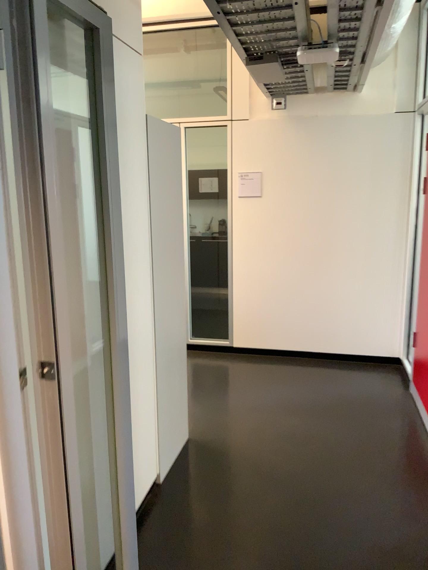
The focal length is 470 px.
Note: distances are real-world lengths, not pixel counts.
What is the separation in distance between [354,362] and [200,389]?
1517 millimetres

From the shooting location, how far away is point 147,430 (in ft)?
7.52

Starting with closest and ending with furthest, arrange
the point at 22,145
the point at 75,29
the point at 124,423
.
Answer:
the point at 22,145
the point at 75,29
the point at 124,423

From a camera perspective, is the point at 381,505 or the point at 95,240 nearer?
the point at 95,240

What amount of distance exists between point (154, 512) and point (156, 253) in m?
1.28

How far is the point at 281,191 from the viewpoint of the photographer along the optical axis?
166 inches

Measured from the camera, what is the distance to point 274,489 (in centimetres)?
245

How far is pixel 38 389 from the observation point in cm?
132

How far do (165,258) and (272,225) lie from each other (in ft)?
6.38

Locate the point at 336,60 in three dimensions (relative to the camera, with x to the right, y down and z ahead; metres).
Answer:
(0.71, -1.25, 2.72)

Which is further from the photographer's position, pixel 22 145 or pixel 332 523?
pixel 332 523

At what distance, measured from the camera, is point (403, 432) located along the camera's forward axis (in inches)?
120

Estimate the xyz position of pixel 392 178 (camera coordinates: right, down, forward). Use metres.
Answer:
(1.51, -0.85, 3.98)

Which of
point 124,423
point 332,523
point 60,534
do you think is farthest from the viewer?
point 332,523

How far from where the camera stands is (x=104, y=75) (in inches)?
62.2

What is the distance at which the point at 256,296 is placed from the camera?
4445 mm

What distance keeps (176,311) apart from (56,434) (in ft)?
4.33

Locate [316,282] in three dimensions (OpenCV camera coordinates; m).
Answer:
(0.94, 0.04, 4.29)

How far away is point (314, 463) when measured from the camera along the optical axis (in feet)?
8.83

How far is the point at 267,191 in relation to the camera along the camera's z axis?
4.25 m

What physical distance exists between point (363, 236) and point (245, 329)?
1.38 metres

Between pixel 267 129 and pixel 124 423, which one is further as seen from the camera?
pixel 267 129

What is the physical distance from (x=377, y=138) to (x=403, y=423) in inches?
90.0
